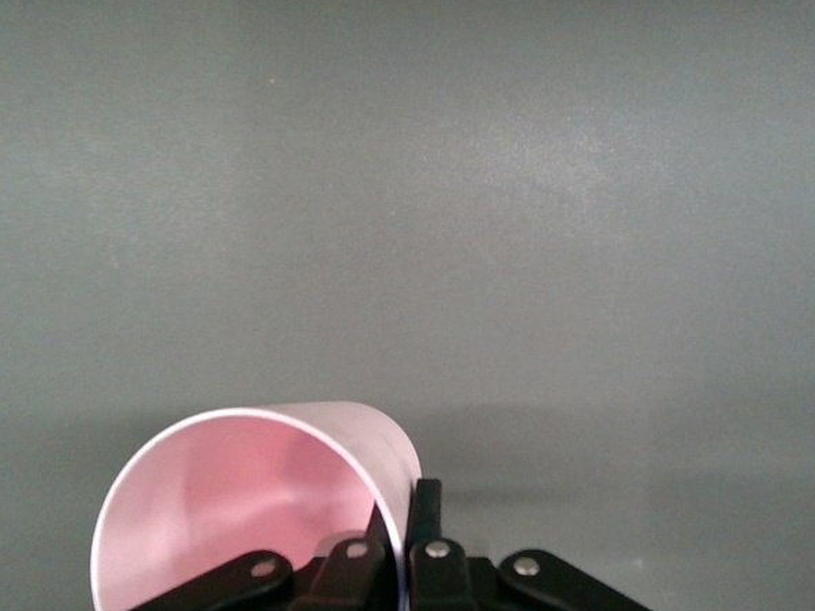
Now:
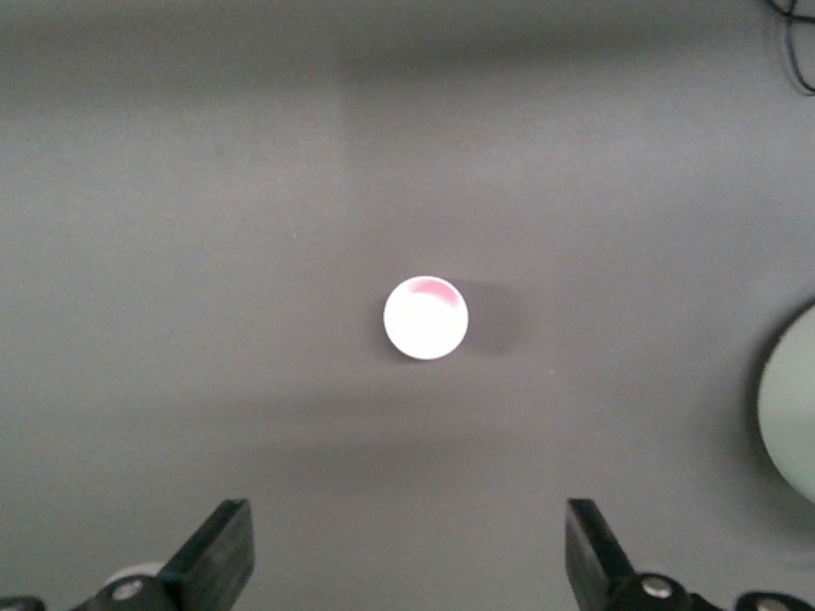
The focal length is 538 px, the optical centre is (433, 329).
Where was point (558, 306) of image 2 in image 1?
[665, 427]
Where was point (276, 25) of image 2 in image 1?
out of view
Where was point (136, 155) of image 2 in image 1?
out of view
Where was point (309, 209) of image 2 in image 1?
[153, 203]
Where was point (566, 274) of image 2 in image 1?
[684, 364]
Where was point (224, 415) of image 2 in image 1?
out of view
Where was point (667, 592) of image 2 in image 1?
on the gripper
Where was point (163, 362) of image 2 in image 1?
out of view
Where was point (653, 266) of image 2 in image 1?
out of view
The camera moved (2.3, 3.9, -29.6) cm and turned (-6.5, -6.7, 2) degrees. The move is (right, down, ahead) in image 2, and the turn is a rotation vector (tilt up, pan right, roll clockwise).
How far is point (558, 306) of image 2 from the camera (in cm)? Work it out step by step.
In image 1: (665, 427)
Lens distortion: small
With the camera's turn undone = (665, 427) rotated by (6.5, 6.7, -2) degrees = (743, 359)
Disparity in x = 743 − 558 = 185 px
Pixels from centre = 743 − 433 = 310 px
Depth = (focal length × move right − pixels from centre × move ahead) / disparity = (538 × 2.3 − 310 × (-29.6)) / 185 = (1237.4 − (-9176)) / 185 = 10413.4 / 185 = 56.3 cm
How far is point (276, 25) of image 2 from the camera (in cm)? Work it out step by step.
In image 1: out of view, so can't triangulate
Depth ≈ 52.7 cm
